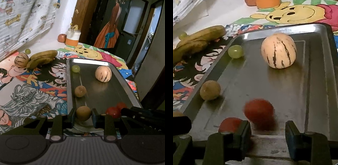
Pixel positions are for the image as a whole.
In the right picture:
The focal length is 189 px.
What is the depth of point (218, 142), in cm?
8.3
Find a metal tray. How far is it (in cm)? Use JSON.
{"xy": [318, 88], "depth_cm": 23.1}
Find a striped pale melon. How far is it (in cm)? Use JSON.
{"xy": [278, 50], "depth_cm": 26.1}
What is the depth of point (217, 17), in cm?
59.1
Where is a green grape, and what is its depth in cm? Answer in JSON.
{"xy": [235, 51], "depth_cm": 33.0}
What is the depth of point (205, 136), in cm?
20.5
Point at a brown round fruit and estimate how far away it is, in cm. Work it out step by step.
Position in the image: (210, 90)
Endpoints: (208, 80), (212, 100)
Size in the image = sqrt((212 - 208)^2 + (100 - 80)^2) = 20 px
True size ≈ 2.8 cm
Depth = focal length * true size / size in the image = 189 * 2.8 / 20 = 26.5 cm
